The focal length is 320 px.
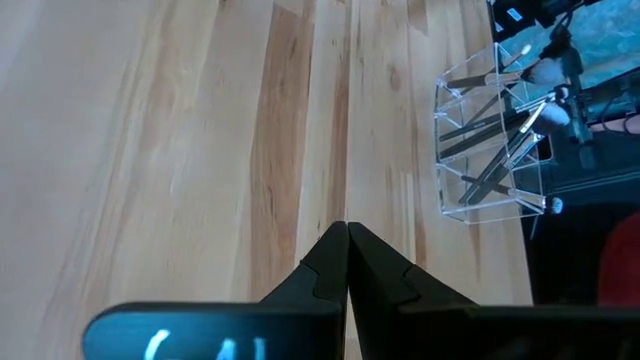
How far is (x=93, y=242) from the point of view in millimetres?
170

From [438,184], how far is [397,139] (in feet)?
0.236

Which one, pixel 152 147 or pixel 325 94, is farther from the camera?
pixel 325 94

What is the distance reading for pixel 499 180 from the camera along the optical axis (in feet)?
1.071

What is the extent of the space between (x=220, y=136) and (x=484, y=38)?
517mm

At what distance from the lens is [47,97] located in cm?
17.5

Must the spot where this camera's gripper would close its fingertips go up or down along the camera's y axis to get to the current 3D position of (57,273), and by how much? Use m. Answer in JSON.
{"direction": "down", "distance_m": 0.026}

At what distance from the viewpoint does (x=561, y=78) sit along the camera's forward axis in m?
0.279

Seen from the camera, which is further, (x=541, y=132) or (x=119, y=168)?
(x=541, y=132)

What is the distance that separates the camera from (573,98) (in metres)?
0.277

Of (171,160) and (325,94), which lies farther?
(325,94)

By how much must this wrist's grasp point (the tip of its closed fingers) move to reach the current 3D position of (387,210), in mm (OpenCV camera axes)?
(51, 6, 194)

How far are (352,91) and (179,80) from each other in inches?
6.34

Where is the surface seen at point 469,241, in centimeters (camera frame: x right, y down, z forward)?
(16.7, 6.6, 36.8)

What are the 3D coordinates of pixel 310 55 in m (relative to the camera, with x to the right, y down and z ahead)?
(-0.011, -0.118, 0.297)

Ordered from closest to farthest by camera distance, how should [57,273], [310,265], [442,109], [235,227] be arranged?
1. [310,265]
2. [57,273]
3. [235,227]
4. [442,109]

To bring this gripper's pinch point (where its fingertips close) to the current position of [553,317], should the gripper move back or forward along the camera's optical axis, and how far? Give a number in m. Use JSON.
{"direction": "back", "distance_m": 0.074}

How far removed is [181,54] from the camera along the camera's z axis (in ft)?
0.739

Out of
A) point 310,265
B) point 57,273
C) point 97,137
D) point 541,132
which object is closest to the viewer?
point 310,265

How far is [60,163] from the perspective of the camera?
17.1cm

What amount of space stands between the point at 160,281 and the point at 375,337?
15.3cm

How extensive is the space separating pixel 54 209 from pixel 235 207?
9.6 centimetres

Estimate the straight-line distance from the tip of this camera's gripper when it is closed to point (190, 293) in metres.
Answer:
0.129

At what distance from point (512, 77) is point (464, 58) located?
181 mm

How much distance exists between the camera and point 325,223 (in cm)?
25.9

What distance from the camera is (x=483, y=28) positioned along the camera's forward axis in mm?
554

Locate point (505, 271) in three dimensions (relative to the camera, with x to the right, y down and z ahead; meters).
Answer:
(0.226, 0.108, 0.397)
